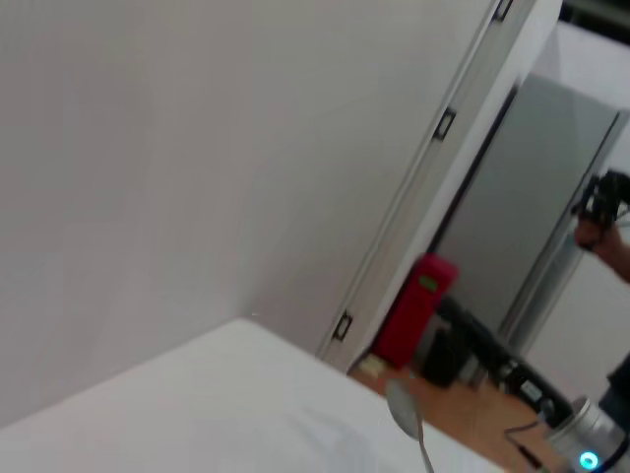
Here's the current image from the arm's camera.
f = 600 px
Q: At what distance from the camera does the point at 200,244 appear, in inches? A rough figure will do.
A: 25
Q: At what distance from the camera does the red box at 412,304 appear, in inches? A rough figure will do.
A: 96
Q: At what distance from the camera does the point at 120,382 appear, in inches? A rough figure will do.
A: 24
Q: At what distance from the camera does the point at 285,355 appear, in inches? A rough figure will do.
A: 33
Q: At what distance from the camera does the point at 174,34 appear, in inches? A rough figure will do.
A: 16
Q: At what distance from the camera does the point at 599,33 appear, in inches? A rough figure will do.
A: 95
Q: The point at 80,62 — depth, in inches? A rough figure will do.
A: 14
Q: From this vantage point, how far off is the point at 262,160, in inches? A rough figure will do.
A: 26
